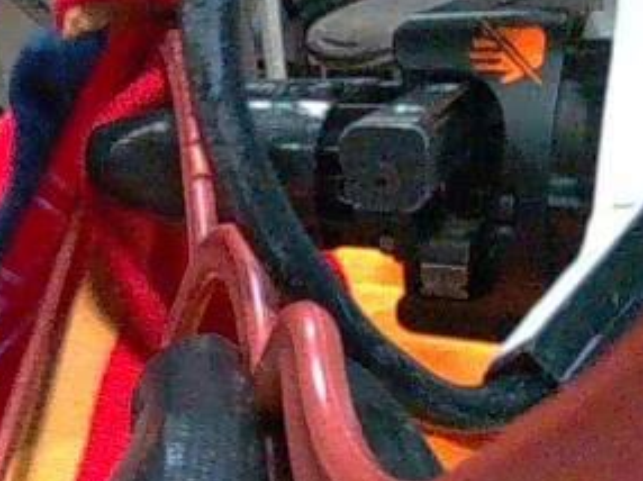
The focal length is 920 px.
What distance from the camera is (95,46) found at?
0.18 m

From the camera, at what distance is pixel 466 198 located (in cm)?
16.3

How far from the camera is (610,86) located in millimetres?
144

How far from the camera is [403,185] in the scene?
0.15 meters

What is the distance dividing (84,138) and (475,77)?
0.08 metres

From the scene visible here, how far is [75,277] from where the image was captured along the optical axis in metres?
0.19

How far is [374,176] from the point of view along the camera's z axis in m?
0.15

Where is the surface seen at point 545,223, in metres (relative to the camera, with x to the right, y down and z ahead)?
(0.037, -0.003, 0.160)

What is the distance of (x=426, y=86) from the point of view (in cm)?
16.3

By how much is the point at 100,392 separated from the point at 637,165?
0.11 meters

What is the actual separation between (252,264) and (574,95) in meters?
0.08

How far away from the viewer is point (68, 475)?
163 mm

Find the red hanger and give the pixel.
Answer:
[239, 273]

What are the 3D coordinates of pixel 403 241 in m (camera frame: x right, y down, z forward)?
(0.014, 0.000, 0.168)

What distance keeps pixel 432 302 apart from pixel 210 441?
0.11 meters
